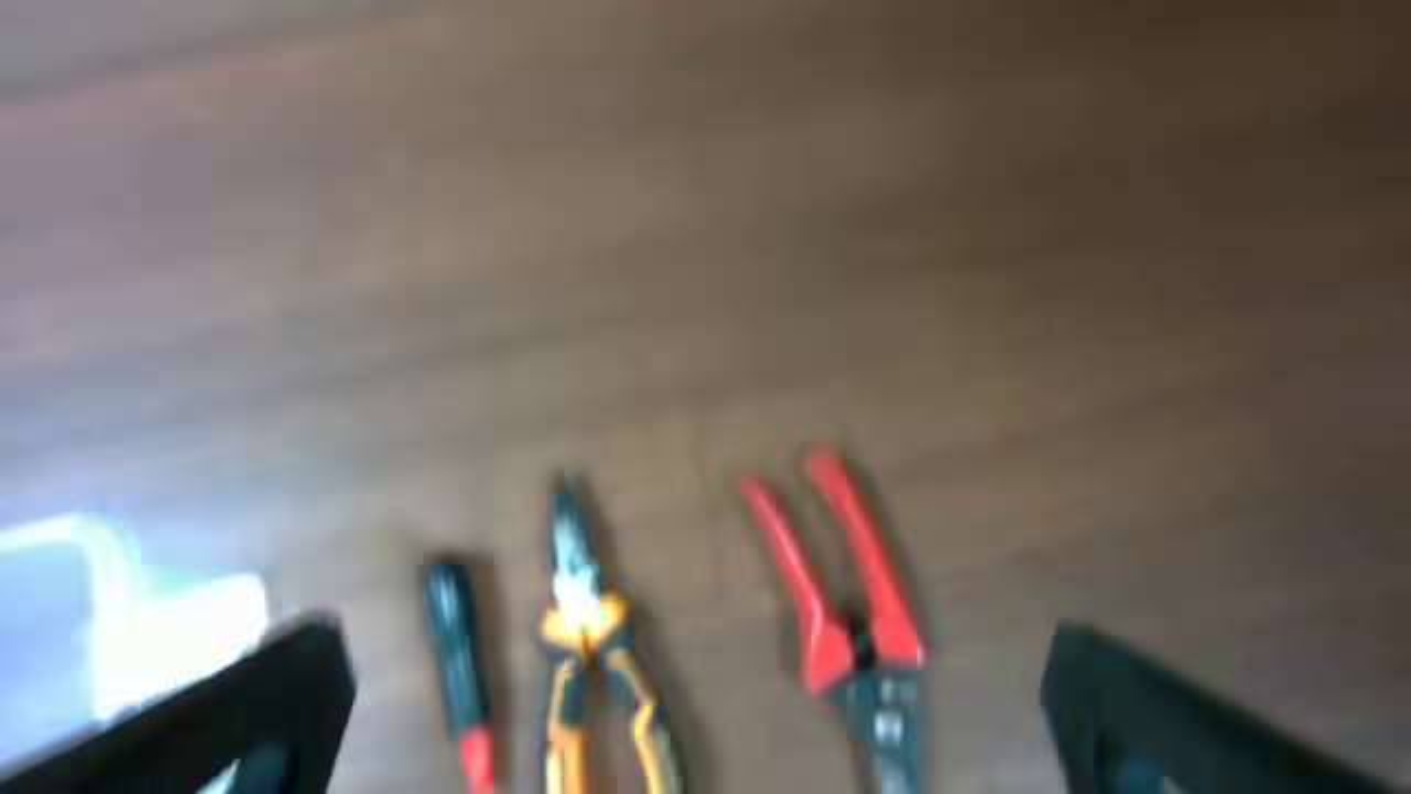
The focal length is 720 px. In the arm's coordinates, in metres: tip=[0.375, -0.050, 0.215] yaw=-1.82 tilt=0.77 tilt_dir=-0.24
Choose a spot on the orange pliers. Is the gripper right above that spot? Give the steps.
Orange pliers: pixel (583, 620)
Spot straight below the gripper: (705, 653)
Gap right in the picture ≈ -0.052 m
Gap up in the picture ≈ 0.013 m
Picture right, in the arm's axes = (cos(yaw), sin(yaw)) = (cos(-1.82), sin(-1.82)) = (-0.247, -0.969)
Picture up, in the arm's axes = (-sin(yaw), cos(yaw)) = (0.969, -0.247)
Move = gap right × picture right + gap up × picture up = -0.052 × (-0.247, -0.969) + 0.013 × (0.969, -0.247) = (0.025, 0.047) m
Target = tip + move = (0.375, -0.050) + (0.025, 0.047) = (0.400, -0.003) m
Distance to move = √(0.025² + 0.047²) = 0.053 m
Lined up (within 0.02 m)? 0.053 ≥ 0.02, so no
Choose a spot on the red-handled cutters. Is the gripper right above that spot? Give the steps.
Red-handled cutters: pixel (887, 605)
Spot straight below the gripper: (705, 653)
Gap right in the picture ≈ 0.078 m
Gap up in the picture ≈ 0.020 m
Picture right, in the arm's axes = (cos(yaw), sin(yaw)) = (cos(-1.82), sin(-1.82)) = (-0.247, -0.969)
Picture up, in the arm's axes = (-sin(yaw), cos(yaw)) = (0.969, -0.247)
Move = gap right × picture right + gap up × picture up = 0.078 × (-0.247, -0.969) + 0.020 × (0.969, -0.247) = (0.000, -0.081) m
Target = tip + move = (0.375, -0.050) + (0.000, -0.081) = (0.375, -0.131) m
Distance to move = √(0.000² + (-0.081)²) = 0.081 m
Lined up (within 0.02 m)? 0.081 ≥ 0.02, so no
